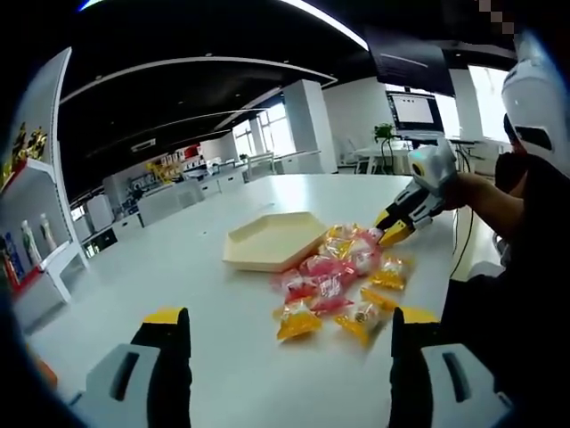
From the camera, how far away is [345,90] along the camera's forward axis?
12.821 ft

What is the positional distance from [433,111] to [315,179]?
791 millimetres

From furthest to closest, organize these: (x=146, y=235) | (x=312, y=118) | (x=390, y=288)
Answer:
(x=312, y=118) > (x=146, y=235) > (x=390, y=288)

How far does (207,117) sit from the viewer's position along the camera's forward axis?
4.531 metres

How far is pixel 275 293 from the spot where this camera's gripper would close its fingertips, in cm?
14.1

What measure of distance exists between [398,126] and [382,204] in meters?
0.563

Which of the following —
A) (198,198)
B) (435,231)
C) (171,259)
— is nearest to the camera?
(435,231)

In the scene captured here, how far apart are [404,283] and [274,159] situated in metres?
3.072

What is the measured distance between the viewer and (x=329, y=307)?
0.648ft

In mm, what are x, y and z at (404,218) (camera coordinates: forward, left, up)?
(265, -184, -2)

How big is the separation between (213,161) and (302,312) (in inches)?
251.17

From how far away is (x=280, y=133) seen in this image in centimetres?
495.7

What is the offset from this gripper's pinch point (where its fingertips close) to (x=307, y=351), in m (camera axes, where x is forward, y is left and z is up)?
(0.032, -0.020, -0.087)

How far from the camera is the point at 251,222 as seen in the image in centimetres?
44.3

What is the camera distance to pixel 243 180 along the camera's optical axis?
2.638 metres

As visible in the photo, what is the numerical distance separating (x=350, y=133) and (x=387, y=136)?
2.219 metres

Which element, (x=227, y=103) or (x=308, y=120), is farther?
(x=227, y=103)

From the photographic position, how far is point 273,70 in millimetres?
3016

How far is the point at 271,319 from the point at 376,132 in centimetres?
294.0

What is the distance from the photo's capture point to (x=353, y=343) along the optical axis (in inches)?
6.00

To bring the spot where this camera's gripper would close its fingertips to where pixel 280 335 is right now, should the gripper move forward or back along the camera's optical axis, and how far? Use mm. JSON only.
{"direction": "forward", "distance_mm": 48}

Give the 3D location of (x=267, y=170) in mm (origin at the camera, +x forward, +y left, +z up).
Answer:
(2932, 375, 739)

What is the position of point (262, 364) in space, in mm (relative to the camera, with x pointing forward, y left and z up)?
(148, 30, -151)

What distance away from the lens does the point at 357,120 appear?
4.036 metres

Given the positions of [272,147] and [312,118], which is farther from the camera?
[272,147]

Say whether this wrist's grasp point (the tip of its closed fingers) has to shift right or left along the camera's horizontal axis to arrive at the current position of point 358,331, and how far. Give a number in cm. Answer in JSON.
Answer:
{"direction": "right", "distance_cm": 6.8}

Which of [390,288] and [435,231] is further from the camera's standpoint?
[435,231]
